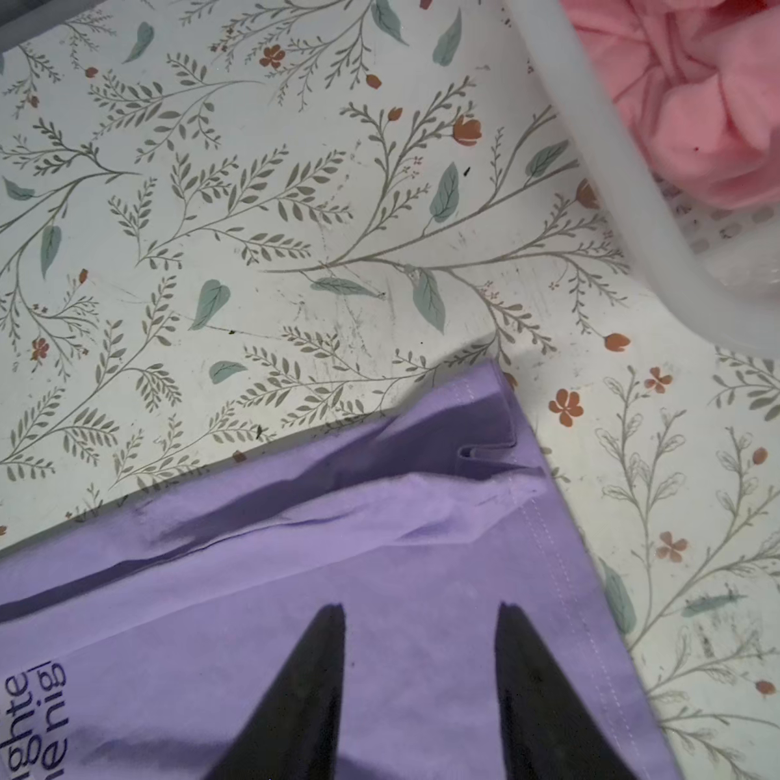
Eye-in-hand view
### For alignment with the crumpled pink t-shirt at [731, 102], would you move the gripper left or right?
right

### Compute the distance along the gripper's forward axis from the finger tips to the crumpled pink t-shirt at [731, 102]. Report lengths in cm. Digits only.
14.9

